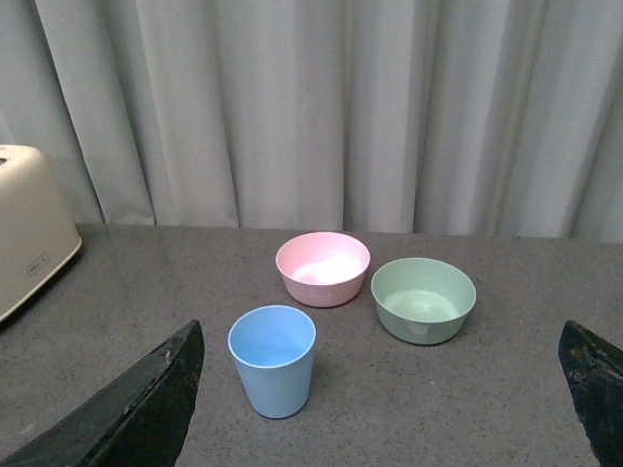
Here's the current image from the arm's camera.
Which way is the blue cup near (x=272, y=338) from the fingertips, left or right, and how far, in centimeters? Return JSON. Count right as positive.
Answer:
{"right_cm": -7.2}
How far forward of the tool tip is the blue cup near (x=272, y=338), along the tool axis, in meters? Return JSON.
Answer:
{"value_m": 0.242}
